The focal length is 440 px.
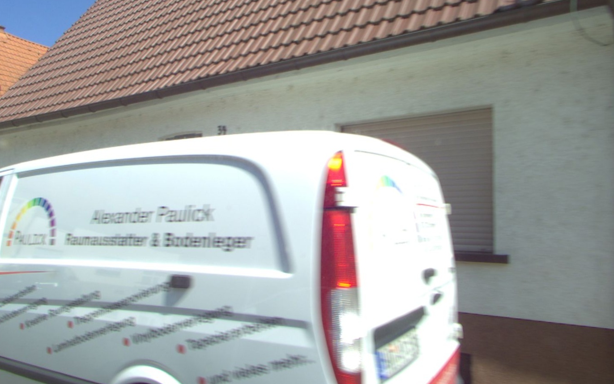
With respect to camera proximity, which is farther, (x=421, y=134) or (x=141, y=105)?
(x=141, y=105)

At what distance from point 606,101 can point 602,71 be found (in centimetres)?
25

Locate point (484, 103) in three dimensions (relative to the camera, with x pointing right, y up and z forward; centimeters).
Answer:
(160, 77, 416)

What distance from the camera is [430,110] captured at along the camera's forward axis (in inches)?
173

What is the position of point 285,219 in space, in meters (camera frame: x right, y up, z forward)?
(-0.08, -0.10, 1.63)

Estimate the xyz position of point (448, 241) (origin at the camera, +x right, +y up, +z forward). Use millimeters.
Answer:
(852, -293, 2738)

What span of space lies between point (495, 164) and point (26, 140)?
8.13 metres

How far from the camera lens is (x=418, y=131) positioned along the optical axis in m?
4.57

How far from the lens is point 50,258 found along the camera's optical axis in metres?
2.42

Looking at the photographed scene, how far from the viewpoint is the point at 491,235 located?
420 centimetres

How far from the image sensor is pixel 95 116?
6.71 metres

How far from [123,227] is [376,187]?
4.20 ft

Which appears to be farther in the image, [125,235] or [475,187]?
[475,187]

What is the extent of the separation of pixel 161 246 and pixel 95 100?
5609 millimetres

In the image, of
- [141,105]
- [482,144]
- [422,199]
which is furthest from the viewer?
[141,105]

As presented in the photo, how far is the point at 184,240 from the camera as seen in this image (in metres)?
1.93

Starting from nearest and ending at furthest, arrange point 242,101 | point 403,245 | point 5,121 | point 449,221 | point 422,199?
point 403,245, point 422,199, point 449,221, point 242,101, point 5,121

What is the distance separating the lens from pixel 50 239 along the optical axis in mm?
2442

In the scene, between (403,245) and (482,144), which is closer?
(403,245)

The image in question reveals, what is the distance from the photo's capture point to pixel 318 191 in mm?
1695

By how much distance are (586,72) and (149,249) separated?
369cm

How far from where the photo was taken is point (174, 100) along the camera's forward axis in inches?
229

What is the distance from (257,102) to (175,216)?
353 centimetres
